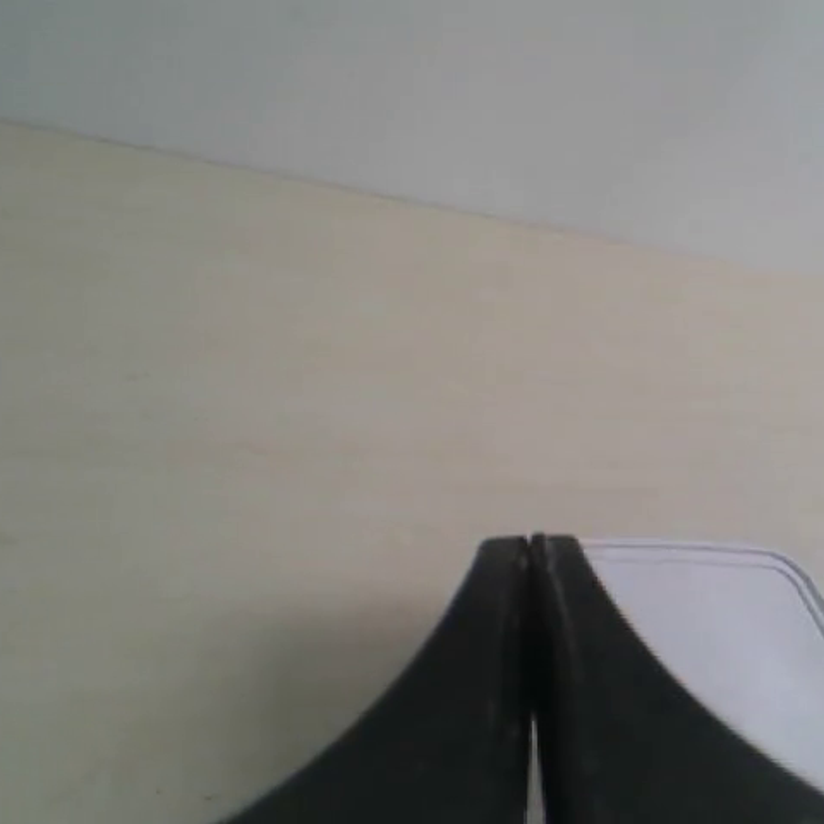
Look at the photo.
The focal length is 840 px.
Q: Estimate the gripper-frame move that brings the fingertips to the white container near (747,660). Report lengths in cm.
A: 12.2 cm to the right, 23.6 cm down and 27.7 cm forward, gripper frame.
